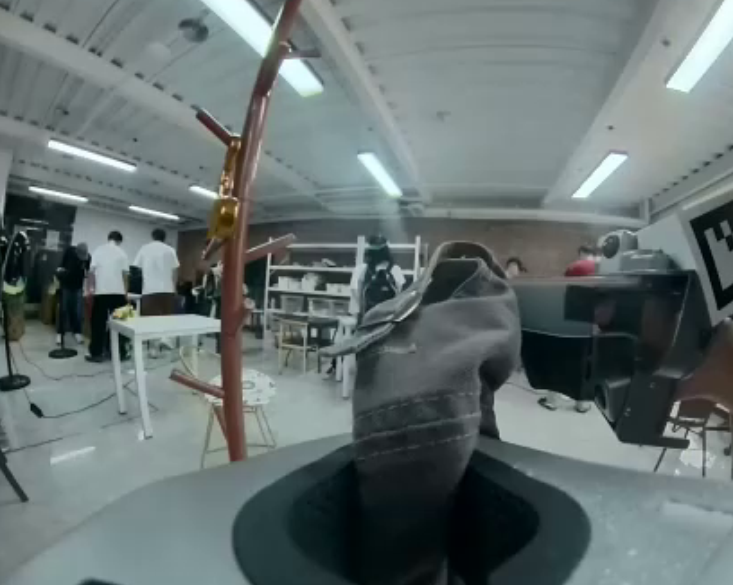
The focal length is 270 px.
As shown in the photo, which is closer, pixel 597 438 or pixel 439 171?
pixel 597 438

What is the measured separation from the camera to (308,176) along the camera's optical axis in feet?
14.47

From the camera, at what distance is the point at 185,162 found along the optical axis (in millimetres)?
3781

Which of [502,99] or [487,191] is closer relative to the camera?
[502,99]

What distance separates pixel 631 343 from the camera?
0.11 meters

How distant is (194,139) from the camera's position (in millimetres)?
3086

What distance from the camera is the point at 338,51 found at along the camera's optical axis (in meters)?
1.51

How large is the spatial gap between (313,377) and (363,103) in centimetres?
307.3

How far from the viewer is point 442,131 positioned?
266.9 centimetres

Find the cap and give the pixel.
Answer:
(424,420)

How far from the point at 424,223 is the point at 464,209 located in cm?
73.7

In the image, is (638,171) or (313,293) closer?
(638,171)

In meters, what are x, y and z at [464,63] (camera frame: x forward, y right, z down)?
(1.641, 0.704, -1.803)

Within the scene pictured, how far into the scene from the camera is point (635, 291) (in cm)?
10.2

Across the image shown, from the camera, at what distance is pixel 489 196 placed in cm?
401.5

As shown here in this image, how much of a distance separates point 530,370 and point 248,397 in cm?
158.2

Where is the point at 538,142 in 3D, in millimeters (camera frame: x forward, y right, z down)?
(2445, 1891, -1722)

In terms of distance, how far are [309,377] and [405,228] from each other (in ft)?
9.70
